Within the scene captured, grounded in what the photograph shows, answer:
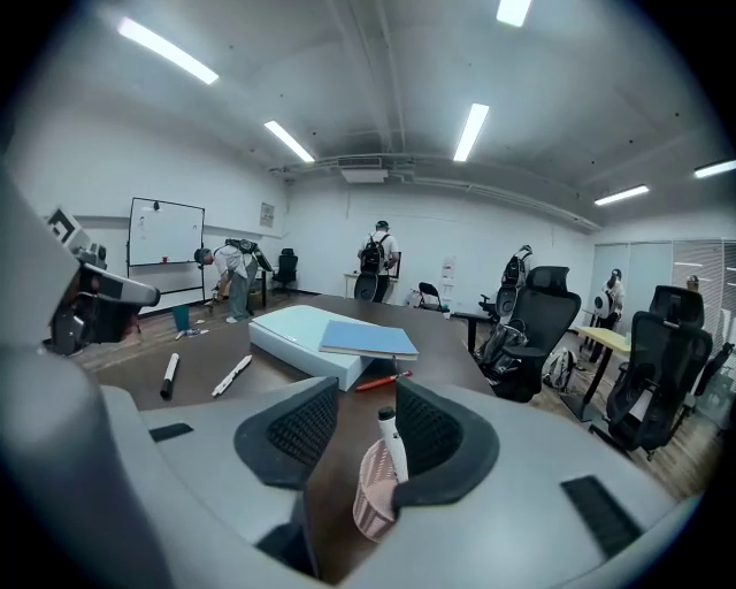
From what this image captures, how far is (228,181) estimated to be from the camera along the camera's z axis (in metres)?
2.46

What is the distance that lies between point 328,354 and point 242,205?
4.04 m

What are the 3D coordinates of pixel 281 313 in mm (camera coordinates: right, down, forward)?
(-263, 70, 511)

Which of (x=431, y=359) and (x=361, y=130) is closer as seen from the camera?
(x=431, y=359)

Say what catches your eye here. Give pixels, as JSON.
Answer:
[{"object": "black-tipped marker", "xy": [170, 376]}]

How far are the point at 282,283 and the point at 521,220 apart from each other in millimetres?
6042

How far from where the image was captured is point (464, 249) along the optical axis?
328.2cm

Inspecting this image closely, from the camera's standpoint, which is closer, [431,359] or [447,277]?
[431,359]

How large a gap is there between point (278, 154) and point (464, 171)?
13.247ft

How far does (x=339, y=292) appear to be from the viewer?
414.4cm

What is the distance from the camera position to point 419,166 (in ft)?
10.46

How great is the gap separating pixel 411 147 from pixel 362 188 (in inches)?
54.94

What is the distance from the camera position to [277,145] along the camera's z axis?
8.889 ft

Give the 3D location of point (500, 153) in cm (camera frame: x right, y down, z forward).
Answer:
(274.7, -279.0, 243.2)

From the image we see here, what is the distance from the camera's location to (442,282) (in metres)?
3.41

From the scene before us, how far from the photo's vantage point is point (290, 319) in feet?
1.58

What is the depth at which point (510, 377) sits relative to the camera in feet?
2.52

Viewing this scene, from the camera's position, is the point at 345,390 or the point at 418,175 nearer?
the point at 345,390
